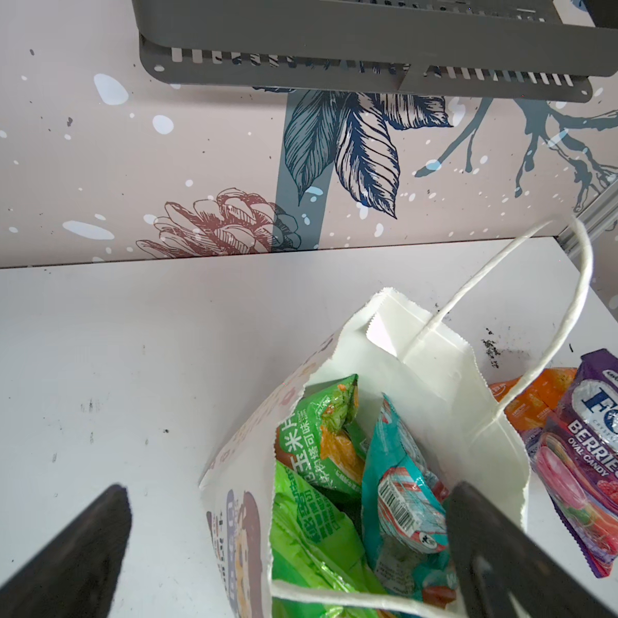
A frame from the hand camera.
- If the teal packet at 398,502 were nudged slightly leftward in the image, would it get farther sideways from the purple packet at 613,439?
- yes
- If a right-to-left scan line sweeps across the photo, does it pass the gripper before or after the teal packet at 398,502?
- after
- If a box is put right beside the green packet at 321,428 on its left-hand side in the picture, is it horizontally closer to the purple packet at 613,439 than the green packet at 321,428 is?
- no
